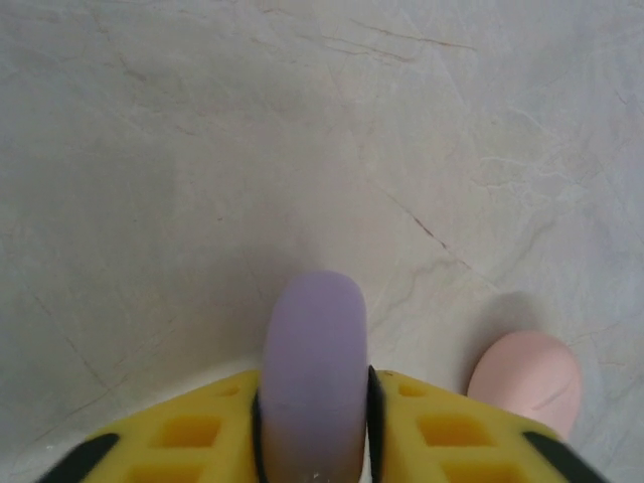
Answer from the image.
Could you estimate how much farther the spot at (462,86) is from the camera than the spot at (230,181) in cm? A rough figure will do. Around 3 cm
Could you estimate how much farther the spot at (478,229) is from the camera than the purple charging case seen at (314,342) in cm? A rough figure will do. Around 7 cm
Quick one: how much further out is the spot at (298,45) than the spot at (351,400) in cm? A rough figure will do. Around 4 cm
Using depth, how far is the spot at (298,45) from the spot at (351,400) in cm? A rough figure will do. Around 9 cm
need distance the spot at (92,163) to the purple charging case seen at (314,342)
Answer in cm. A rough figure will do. Around 6 cm
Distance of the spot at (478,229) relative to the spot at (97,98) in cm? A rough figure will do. Around 12 cm
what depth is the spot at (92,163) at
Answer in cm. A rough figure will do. Around 8 cm
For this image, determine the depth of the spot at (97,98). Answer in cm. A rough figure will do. Around 8 cm
